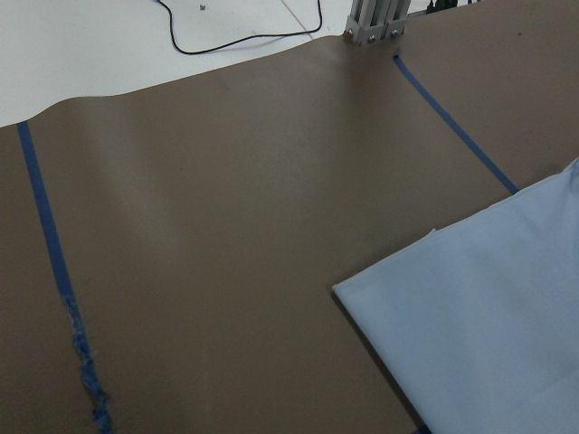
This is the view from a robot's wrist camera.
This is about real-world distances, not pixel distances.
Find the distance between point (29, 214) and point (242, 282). 7.5 inches
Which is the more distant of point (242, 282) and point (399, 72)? Point (399, 72)
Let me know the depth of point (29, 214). 14.0 inches
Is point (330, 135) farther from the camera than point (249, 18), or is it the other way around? Point (249, 18)
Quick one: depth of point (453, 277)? 13.6 inches
